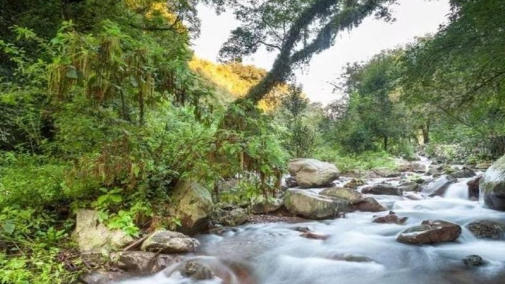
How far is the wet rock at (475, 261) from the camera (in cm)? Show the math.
Edges: (462, 261), (484, 261)
Real span ≈ 29.7 cm
Span in pixels = 484 - 462 = 22 px
Focal length ≈ 300 px
Distance = focal length × real span / span in pixels = 300 × 29.7 / 22 = 405.0 cm
